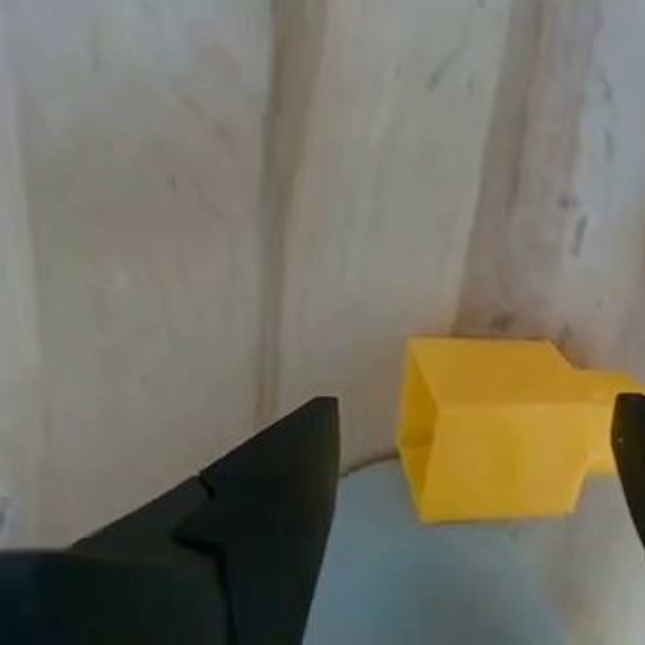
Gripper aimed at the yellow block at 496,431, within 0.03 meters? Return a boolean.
True
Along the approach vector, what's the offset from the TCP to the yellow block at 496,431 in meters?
0.019 meters
